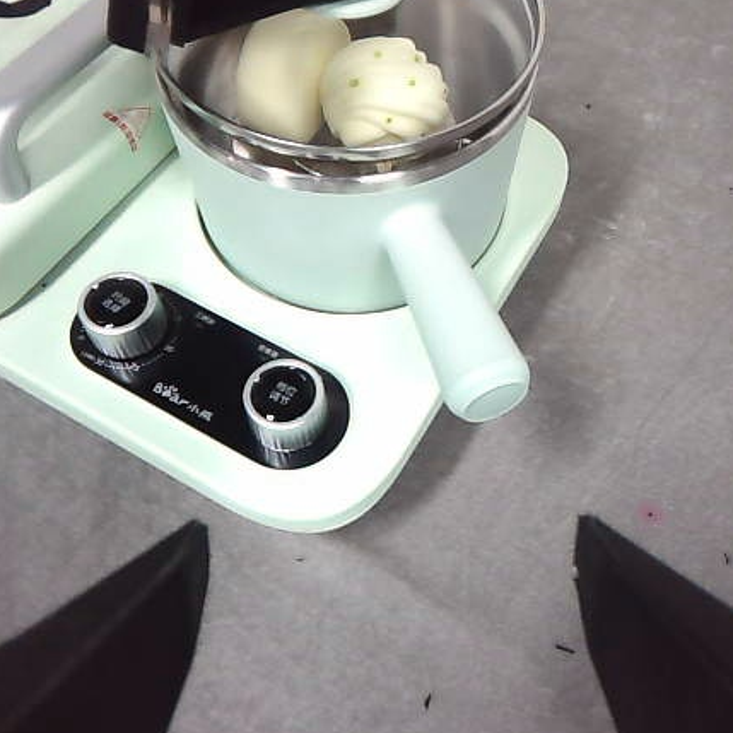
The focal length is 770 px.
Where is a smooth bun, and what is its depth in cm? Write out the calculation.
Pixel: (279, 69)
Edge pixels: (237, 55), (322, 83)
Size in the image = √((322 - 237)² + (83 - 55)²) = 89 px
Real size ≈ 4.0 cm
Depth = focal length × real size / size in the image = 770 × 4.0 / 89 = 34.6 cm
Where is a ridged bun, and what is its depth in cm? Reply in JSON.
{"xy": [387, 93], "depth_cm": 32.1}
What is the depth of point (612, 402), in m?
0.393
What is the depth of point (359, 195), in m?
0.283
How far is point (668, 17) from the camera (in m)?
0.549
